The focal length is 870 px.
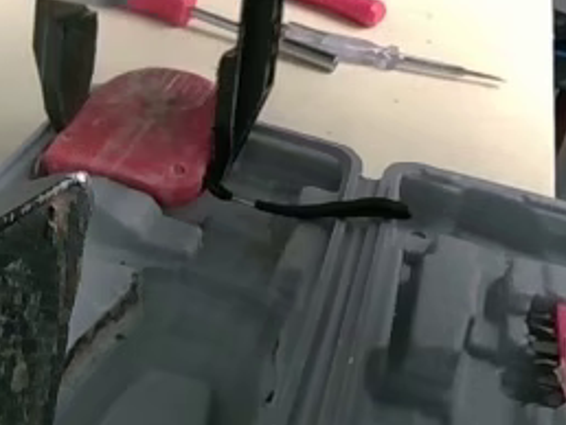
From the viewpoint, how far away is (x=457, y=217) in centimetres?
32.2

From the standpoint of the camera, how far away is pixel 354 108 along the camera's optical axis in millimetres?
408

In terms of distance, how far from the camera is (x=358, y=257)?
285 millimetres

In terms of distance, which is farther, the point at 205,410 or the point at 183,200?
the point at 183,200

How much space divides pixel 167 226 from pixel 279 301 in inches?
1.79

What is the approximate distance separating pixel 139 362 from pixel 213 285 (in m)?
0.038

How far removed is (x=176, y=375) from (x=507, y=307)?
112mm

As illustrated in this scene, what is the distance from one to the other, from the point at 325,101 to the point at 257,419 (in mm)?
210

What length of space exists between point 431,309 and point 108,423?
0.349 ft

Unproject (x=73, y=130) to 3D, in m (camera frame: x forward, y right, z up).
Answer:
(0.306, -0.073, 0.029)

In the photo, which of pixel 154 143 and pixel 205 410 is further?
pixel 154 143

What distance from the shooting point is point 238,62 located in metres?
0.296

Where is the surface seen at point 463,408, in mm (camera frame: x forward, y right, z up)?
(244, 50, -53)

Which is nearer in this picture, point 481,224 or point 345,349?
point 345,349

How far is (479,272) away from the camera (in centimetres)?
29.5

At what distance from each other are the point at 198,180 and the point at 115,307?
0.063m

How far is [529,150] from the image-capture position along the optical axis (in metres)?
0.413

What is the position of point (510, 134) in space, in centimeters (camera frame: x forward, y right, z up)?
(42.2, 11.2, 3.8)

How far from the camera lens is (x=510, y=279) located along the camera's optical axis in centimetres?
29.5

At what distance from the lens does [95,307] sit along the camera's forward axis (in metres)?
0.253

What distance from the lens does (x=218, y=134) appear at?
1.012 ft
